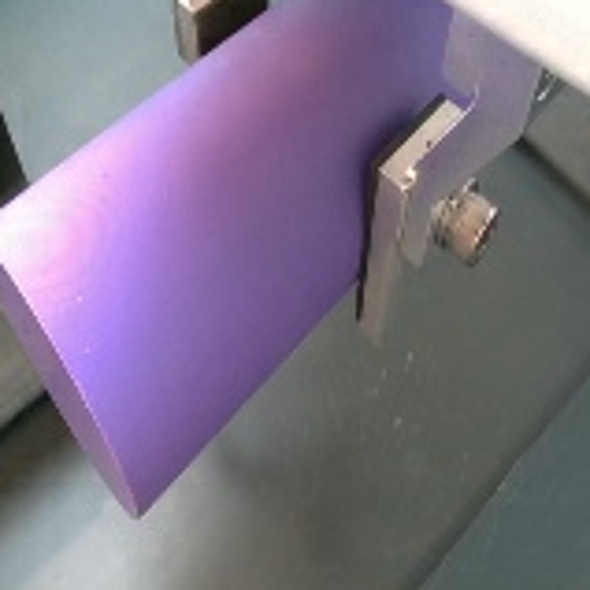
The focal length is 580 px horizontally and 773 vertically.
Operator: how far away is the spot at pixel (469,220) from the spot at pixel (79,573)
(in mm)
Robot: 167mm
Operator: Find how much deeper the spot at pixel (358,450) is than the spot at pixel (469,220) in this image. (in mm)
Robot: 115mm
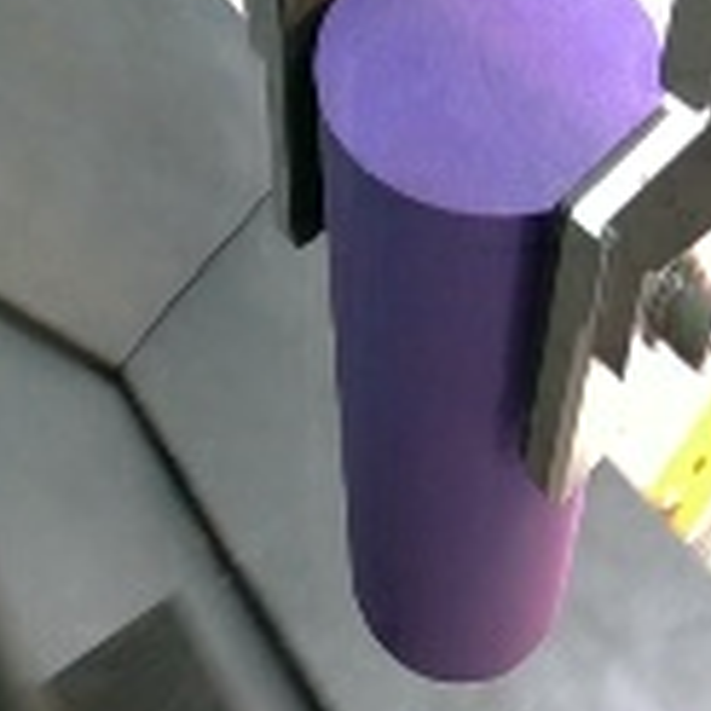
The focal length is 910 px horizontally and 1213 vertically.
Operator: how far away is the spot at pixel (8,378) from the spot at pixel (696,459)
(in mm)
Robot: 365mm
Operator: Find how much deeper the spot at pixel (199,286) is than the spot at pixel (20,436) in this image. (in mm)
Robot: 172mm
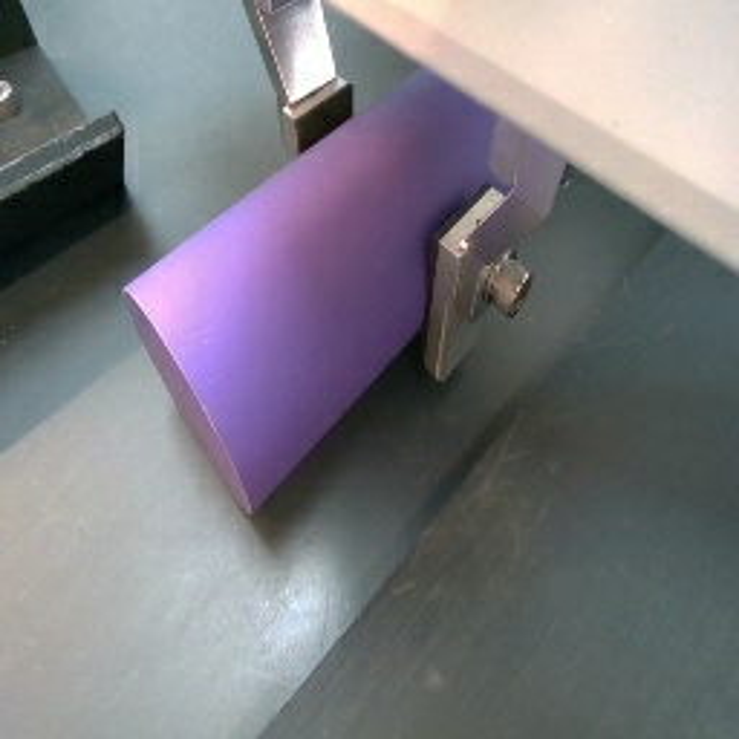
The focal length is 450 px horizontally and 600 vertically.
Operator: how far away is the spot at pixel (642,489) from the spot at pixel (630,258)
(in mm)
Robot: 102mm
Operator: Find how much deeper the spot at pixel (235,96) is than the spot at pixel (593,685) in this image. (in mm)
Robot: 122mm
